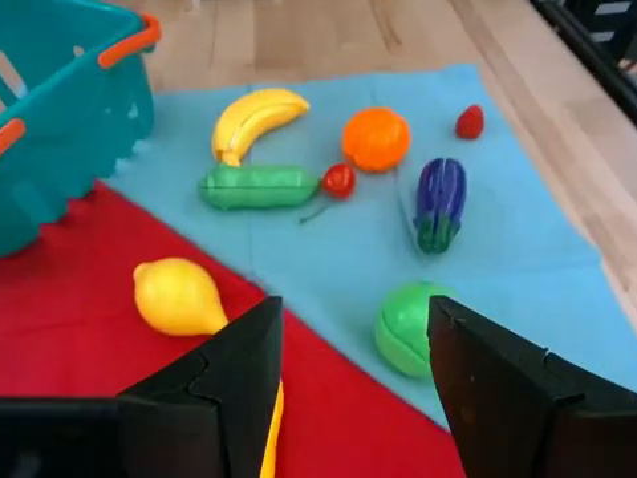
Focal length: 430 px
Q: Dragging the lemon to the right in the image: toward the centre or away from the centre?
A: Toward the centre
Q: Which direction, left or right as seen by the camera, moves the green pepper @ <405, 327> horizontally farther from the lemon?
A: Right
